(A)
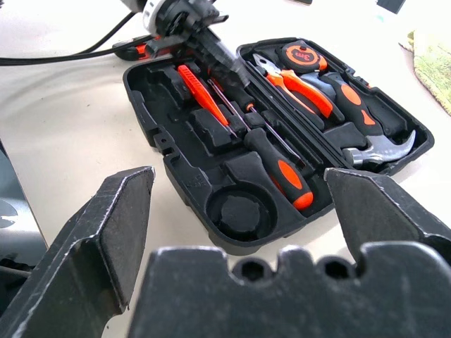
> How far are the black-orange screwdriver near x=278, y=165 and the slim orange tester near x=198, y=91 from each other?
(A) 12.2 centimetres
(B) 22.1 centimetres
A
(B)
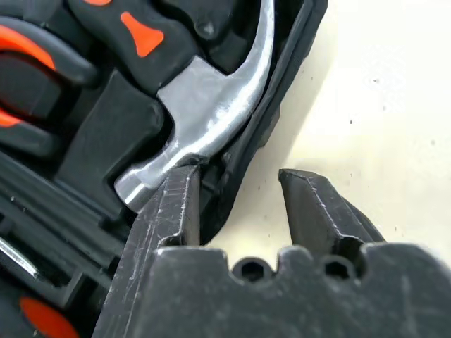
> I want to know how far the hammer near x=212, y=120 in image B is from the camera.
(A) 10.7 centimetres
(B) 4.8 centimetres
A
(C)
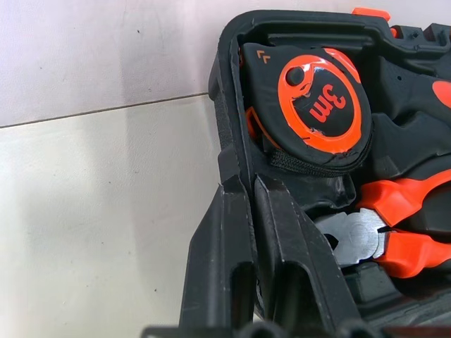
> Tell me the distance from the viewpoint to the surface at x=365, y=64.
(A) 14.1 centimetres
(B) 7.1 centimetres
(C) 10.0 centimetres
A
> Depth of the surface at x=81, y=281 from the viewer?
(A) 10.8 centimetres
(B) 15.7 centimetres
A
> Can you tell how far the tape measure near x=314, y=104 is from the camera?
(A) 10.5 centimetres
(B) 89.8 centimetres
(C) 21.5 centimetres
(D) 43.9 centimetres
A
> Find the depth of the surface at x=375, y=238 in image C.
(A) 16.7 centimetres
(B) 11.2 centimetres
B
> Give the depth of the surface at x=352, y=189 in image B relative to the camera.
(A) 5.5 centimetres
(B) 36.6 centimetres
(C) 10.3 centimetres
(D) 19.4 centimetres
C
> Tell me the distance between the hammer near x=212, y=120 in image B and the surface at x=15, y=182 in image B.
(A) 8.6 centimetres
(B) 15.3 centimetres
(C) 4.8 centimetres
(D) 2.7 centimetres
A
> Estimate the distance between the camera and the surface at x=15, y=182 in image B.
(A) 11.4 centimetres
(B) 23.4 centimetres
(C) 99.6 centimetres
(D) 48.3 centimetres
A
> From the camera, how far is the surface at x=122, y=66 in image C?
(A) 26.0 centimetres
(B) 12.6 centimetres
B
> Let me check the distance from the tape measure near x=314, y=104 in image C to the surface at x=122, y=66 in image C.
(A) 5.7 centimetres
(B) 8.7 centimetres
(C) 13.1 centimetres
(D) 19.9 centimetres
B
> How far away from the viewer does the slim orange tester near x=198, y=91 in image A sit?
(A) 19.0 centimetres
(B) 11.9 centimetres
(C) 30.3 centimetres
C
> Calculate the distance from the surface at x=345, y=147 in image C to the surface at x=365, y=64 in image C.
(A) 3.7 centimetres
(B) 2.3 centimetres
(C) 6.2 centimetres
C
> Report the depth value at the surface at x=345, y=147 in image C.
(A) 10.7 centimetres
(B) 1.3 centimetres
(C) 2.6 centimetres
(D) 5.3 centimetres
A
